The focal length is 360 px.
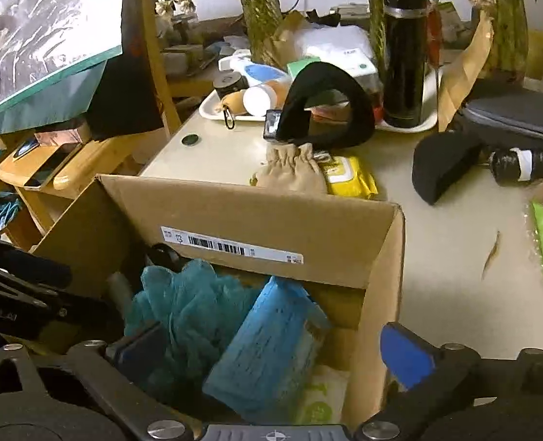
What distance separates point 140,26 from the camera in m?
0.759

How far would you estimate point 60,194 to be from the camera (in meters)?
0.728

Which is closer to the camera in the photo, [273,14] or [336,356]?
[336,356]

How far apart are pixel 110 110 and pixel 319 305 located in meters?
0.675

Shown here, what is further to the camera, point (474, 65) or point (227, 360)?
point (474, 65)

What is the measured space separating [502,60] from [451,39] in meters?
0.326

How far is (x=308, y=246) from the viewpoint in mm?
269

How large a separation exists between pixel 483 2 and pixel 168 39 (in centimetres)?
108.4

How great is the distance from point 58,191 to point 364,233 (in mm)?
717

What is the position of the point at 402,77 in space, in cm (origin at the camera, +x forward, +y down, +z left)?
(50.0, -21.8, -19.7)

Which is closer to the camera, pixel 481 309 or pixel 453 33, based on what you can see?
pixel 481 309

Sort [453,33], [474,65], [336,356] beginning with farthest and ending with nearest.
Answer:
[453,33], [474,65], [336,356]

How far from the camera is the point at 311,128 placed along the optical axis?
1.872ft

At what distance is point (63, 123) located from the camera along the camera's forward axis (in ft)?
2.463

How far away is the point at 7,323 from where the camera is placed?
5.20 inches

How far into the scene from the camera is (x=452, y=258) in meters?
0.381

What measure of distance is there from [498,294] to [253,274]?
263 mm

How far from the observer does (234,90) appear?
0.664 metres

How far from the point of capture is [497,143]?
44.0 cm

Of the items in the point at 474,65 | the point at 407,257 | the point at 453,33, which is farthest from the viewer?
the point at 453,33

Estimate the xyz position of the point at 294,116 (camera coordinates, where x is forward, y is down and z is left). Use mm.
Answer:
(470, -137, -30)

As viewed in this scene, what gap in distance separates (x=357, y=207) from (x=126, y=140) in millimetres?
731

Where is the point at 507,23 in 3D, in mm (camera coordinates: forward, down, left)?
(485, -359, -418)
